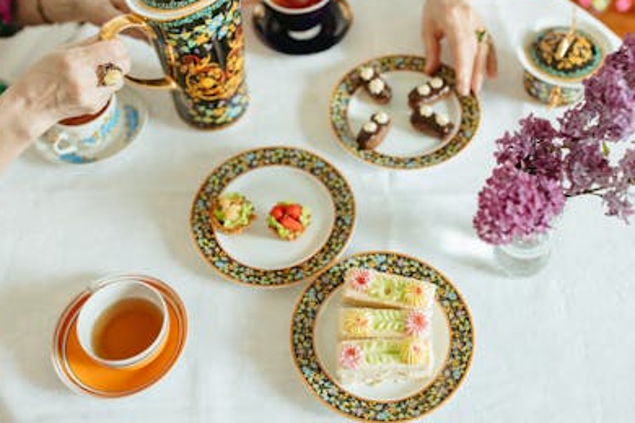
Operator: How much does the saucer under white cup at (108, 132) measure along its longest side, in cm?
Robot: 13.0 cm
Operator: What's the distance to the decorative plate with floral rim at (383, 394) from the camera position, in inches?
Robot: 38.7 in
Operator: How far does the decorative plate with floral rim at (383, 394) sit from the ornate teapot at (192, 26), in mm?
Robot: 413 mm
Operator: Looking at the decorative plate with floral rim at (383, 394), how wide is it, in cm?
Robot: 18.3 cm
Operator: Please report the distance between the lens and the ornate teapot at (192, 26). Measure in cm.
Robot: 100.3 cm
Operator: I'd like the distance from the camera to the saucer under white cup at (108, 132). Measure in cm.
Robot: 115.0 cm
